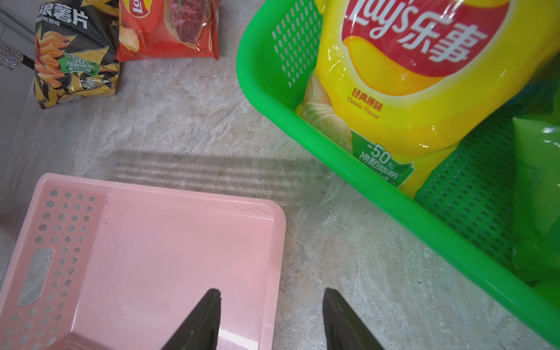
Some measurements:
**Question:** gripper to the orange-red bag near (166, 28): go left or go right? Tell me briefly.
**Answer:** Looks like left.

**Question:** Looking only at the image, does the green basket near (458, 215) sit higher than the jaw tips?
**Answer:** Yes.

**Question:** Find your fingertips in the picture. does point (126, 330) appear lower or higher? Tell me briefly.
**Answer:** Point (126, 330) is lower in the picture.

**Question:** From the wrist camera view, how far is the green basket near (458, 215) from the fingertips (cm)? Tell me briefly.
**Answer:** The green basket is 21.6cm away.

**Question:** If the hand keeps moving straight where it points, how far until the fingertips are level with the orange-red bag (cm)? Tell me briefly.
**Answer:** 30.1cm along the approach axis.

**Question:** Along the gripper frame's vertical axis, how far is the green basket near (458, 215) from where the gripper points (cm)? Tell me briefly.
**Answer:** Shift 2.8cm down.

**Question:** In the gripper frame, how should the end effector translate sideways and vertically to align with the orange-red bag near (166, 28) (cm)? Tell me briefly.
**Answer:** Move 16.4cm to the left and 15.2cm up.

